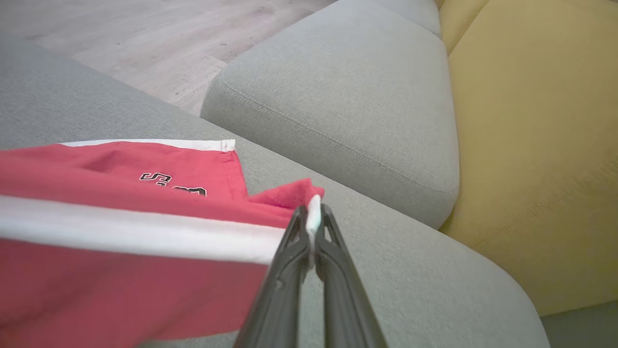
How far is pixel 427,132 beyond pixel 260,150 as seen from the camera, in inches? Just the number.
6.8
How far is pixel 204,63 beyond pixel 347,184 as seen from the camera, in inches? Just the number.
23.1
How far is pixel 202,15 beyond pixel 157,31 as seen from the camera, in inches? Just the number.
8.0
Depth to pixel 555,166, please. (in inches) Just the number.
13.1
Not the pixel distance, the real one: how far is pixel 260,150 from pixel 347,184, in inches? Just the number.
7.6
